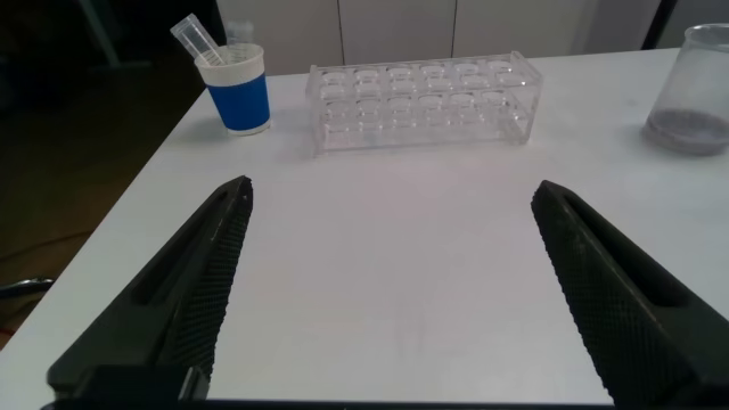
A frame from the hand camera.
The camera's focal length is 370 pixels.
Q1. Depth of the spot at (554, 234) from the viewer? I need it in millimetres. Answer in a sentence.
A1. Measured from the camera, the spot at (554, 234) is 106 millimetres away.

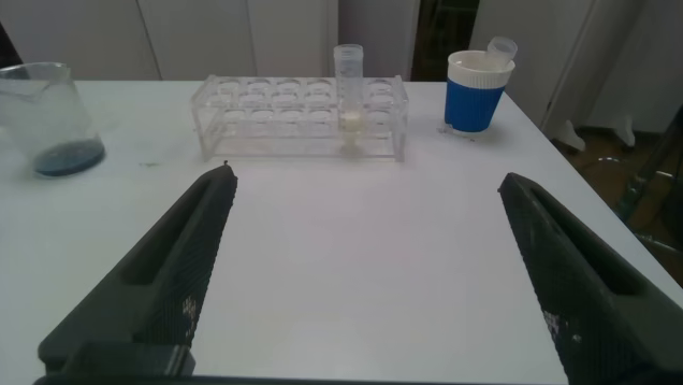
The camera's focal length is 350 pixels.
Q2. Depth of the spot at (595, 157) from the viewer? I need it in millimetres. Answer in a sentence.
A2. Measured from the camera, the spot at (595, 157) is 1636 millimetres away.

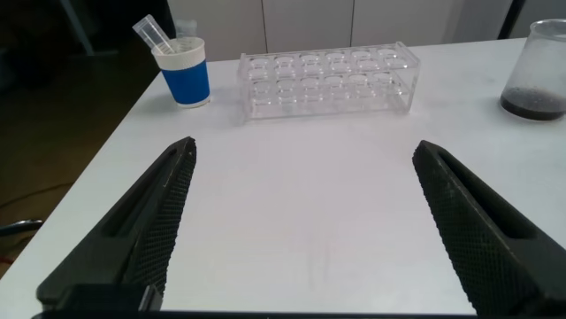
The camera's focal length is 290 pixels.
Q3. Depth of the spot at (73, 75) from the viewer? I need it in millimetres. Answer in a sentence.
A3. Measured from the camera, the spot at (73, 75) is 2616 millimetres away.

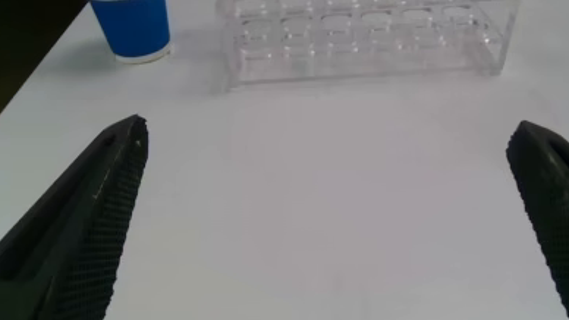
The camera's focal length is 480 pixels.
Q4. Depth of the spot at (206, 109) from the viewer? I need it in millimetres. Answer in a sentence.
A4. Measured from the camera, the spot at (206, 109) is 395 millimetres away.

